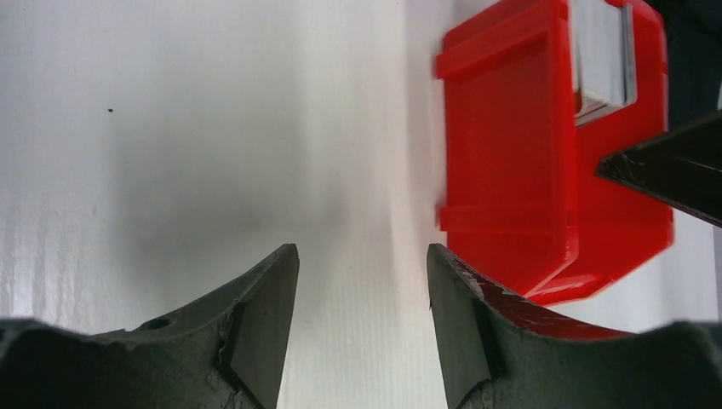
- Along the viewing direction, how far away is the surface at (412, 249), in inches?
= 8.0
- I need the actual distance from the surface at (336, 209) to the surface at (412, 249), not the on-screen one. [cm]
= 5.2
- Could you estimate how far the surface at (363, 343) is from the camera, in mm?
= 184
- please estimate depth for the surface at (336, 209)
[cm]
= 17.9
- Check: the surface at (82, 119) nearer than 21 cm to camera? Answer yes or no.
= Yes
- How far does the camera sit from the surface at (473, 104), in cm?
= 20.0
